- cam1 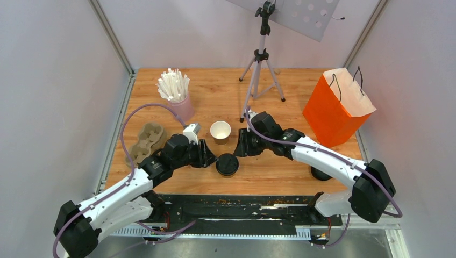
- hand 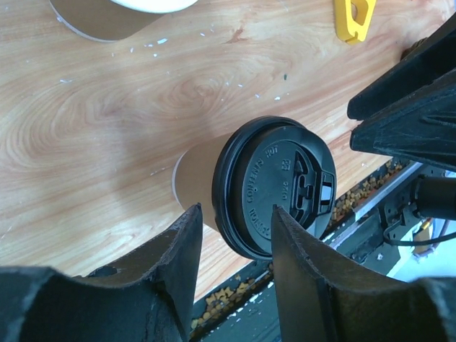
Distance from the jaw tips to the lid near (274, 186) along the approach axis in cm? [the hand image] 2.8
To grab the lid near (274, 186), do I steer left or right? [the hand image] right
